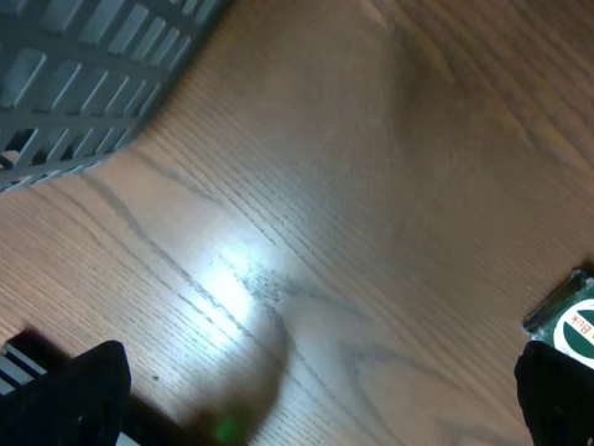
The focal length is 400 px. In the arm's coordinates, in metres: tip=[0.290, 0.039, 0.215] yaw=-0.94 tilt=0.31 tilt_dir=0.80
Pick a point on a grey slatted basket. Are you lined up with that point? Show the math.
Grey slatted basket: pixel (50, 73)
Spot straight below the gripper: (332, 223)
Gap right in the picture ≈ -0.116 m
Gap up in the picture ≈ 0.084 m
Picture right, in the arm's axes = (cos(yaw), sin(yaw)) = (cos(-0.94), sin(-0.94)) = (0.590, -0.808)
Picture up, in the arm's axes = (-sin(yaw), cos(yaw)) = (0.808, 0.590)
Move = gap right * picture right + gap up * picture up = -0.116 * (0.590, -0.808) + 0.084 * (0.808, 0.590) = (-0.001, 0.143) m
Goal = tip + move = (0.290, 0.039) + (-0.001, 0.143) = (0.289, 0.182) m
Length of the move = sqrt((-0.001)^2 + 0.143^2) = 0.143 m
Lined up (within 0.02 m)? 0.143 >= 0.02, so no
